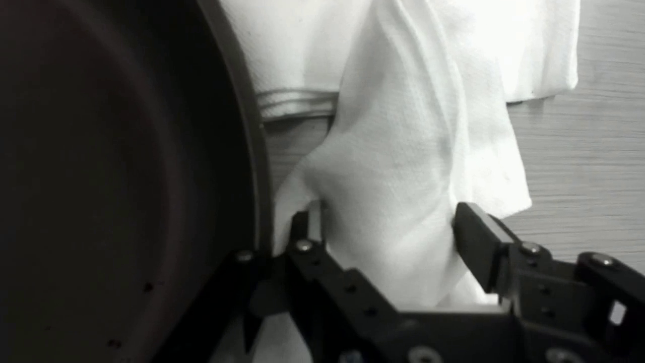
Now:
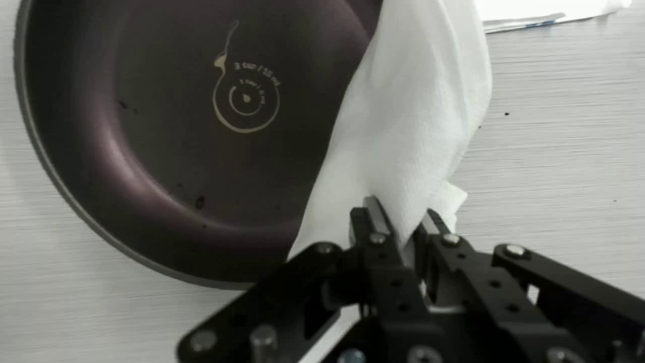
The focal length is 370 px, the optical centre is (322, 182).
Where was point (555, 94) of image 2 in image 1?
hidden
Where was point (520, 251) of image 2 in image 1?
on the gripper
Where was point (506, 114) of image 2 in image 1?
hidden
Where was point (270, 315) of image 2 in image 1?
on the gripper
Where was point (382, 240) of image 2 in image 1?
on the gripper
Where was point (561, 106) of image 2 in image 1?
hidden
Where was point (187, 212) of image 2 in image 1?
out of view
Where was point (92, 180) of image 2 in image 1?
out of view
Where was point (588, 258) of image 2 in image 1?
out of view
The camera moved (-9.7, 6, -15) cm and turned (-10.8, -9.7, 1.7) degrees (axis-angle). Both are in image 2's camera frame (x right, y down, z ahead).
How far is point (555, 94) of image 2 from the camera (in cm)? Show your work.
Match in image 1: hidden, so can't triangulate
Depth ≈ 34.5 cm
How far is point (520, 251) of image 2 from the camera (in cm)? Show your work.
Match in image 1: it moves with the camera, so can't triangulate
Depth ≈ 12.1 cm
